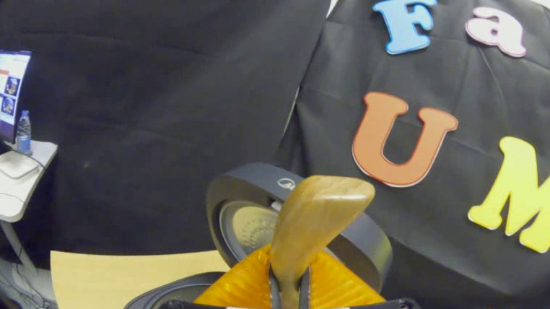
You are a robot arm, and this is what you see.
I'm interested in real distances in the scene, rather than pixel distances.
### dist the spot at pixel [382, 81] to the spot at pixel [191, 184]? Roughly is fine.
89 centimetres

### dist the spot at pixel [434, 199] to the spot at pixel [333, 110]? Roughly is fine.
50 centimetres

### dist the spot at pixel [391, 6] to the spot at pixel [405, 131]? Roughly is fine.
62 centimetres

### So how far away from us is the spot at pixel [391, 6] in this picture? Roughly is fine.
68 centimetres

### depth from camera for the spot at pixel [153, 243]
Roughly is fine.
104 centimetres

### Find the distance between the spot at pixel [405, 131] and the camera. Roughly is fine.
66 centimetres

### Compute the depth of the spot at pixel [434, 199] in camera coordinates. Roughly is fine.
56 centimetres

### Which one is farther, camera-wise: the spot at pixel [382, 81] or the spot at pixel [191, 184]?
The spot at pixel [191, 184]

